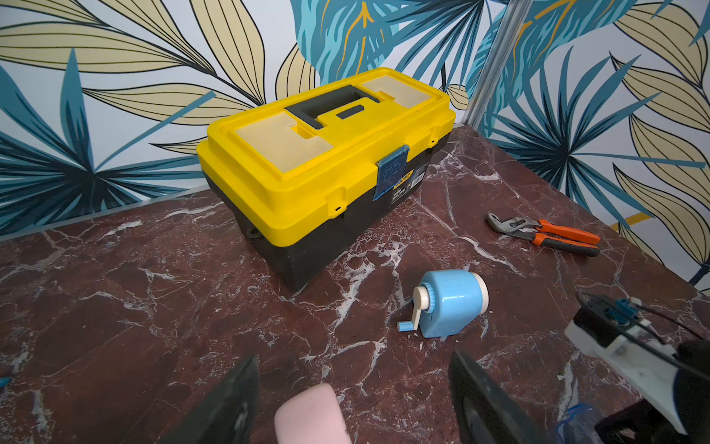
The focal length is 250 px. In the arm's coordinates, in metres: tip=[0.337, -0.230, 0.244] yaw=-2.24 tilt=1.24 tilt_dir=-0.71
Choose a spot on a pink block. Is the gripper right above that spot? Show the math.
Pink block: at (309, 421)
Going straight down, the gripper lands at: (331, 423)
Offset right in the image ≈ -0.018 m
Offset up in the image ≈ 0.001 m
Image right, in the arm's axes = (cos(yaw), sin(yaw)) = (cos(-2.24), sin(-2.24)) = (-0.620, -0.784)
Image up, in the arm's axes = (-sin(yaw), cos(yaw)) = (0.784, -0.620)
Move = offset right · image right + offset up · image up = -0.018 · (-0.620, -0.784) + 0.001 · (0.784, -0.620) = (0.012, 0.013) m
Target = tip + move = (0.337, -0.230) + (0.012, 0.013) = (0.349, -0.217) m
Distance to move = √(0.012² + 0.013²) = 0.018 m
Lined up (within 0.02 m)? 0.018 < 0.02, so yes
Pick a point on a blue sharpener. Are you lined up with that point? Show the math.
Blue sharpener: at (449, 292)
Going straight down, the gripper lands at: (331, 423)
Offset right in the image ≈ 0.127 m
Offset up in the image ≈ 0.112 m
Image right, in the arm's axes = (cos(yaw), sin(yaw)) = (cos(-2.24), sin(-2.24)) = (-0.620, -0.784)
Image up, in the arm's axes = (-sin(yaw), cos(yaw)) = (0.784, -0.620)
Move = offset right · image right + offset up · image up = 0.127 · (-0.620, -0.784) + 0.112 · (0.784, -0.620) = (0.009, -0.169) m
Target = tip + move = (0.337, -0.230) + (0.009, -0.169) = (0.346, -0.399) m
Distance to move = √(0.009² + (-0.169)²) = 0.169 m
Lined up (within 0.02 m)? 0.169 ≥ 0.02, so no
